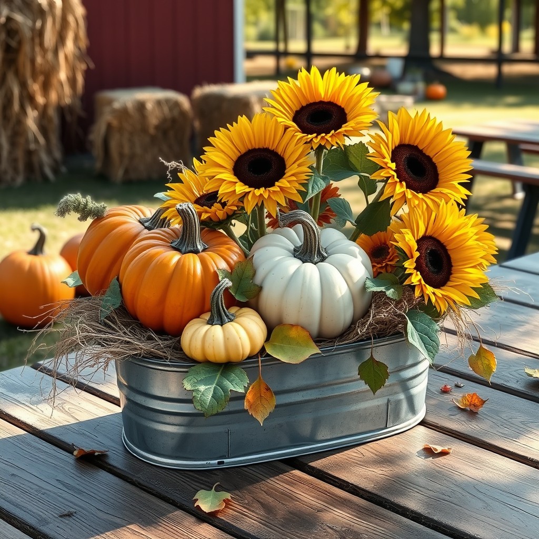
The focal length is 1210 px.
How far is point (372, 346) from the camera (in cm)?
171.0
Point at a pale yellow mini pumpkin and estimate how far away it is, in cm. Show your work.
Pixel: (223, 331)
Endpoints: (181, 343), (262, 320)
Span in pixels = √((262 - 181)² + (343 - 320)²) = 84 px
Real span ≈ 11.4 cm
Depth = focal length · real span / span in pixels = 1210 · 11.4 / 84 = 164.2 cm
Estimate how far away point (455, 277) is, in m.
1.724
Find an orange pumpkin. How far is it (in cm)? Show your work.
Pixel: (176, 273)
Endpoints: (133, 316), (217, 230)
Span in pixels = √((217 - 133)² + (316 - 230)²) = 120 px
Real span ≈ 17.0 cm
Depth = focal length · real span / span in pixels = 1210 · 17.0 / 120 = 171.4 cm
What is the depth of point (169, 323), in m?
1.718
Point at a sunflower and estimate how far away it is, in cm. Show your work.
Pixel: (257, 163)
Endpoints: (204, 153), (311, 173)
Span in pixels = √((311 - 204)² + (173 - 153)²) = 109 px
Real span ≈ 15.7 cm
Depth = focal length · real span / span in pixels = 1210 · 15.7 / 109 = 174.3 cm
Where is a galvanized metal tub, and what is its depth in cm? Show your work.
Pixel: (295, 418)
Endpoints: (125, 426), (424, 389)
Span in pixels = √((424 - 125)² + (426 - 389)²) = 301 px
Real span ≈ 43.1 cm
Depth = focal length · real span / span in pixels = 1210 · 43.1 / 301 = 173.3 cm
